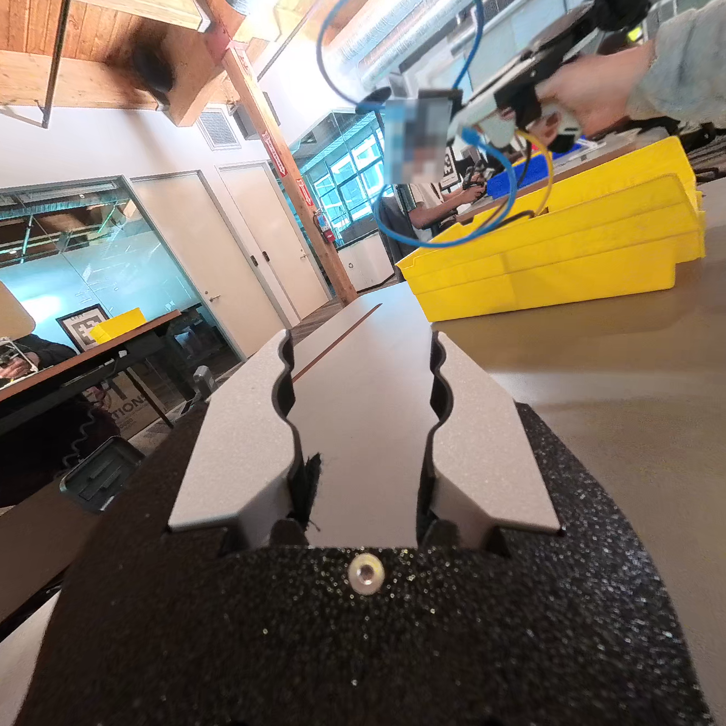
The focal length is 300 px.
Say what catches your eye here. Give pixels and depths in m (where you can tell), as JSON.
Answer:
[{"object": "grey table", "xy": [589, 412], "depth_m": 0.200}, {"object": "yellow cord", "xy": [550, 167]}]

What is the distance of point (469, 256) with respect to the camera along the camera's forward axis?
14.33 inches

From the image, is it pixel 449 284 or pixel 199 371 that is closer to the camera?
pixel 449 284

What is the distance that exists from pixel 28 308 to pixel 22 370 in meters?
2.31

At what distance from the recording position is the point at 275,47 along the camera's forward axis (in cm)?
393.2

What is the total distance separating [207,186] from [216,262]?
1010 millimetres

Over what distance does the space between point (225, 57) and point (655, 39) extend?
4246 millimetres

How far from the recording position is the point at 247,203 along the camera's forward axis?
4.54m

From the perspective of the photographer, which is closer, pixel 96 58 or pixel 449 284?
pixel 449 284

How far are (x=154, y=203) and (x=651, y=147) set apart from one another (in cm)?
456.6

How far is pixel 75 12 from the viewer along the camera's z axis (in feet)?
8.64

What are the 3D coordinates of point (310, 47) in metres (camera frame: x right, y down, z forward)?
(-0.683, -4.113, 3.975)

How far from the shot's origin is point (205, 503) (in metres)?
0.06

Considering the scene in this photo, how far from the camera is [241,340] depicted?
4.24 m

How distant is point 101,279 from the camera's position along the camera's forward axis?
315.7 centimetres

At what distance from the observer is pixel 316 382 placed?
463 mm

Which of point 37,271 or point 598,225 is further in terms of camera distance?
point 37,271

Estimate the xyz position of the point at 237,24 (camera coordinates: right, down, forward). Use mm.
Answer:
(-1163, -3138, 2826)
